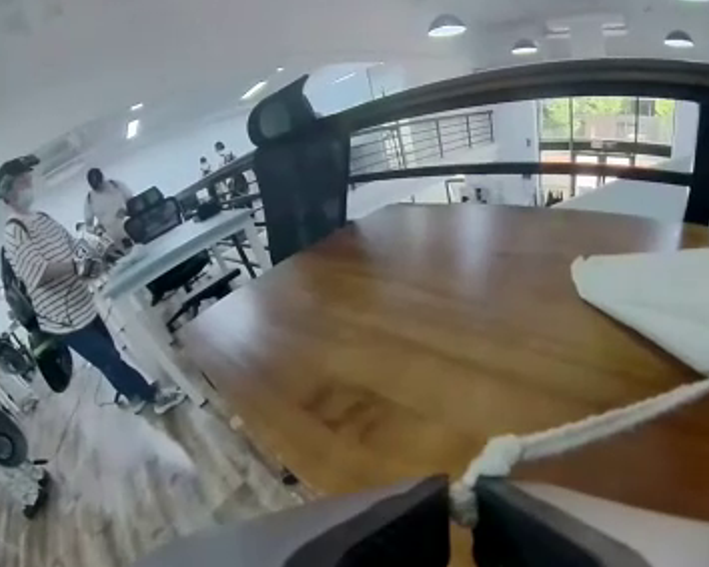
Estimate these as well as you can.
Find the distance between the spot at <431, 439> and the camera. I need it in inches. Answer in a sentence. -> Relative to the camera, the spot at <431, 439> sits at a depth of 7.6 inches.
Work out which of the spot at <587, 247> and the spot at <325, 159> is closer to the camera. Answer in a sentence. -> Measured from the camera, the closer of the spot at <587, 247> and the spot at <325, 159> is the spot at <587, 247>.
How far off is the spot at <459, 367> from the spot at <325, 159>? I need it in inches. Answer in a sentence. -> The Euclidean distance from the spot at <325, 159> to the spot at <459, 367> measures 31.6 inches.
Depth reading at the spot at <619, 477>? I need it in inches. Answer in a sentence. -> The depth of the spot at <619, 477> is 4.3 inches.
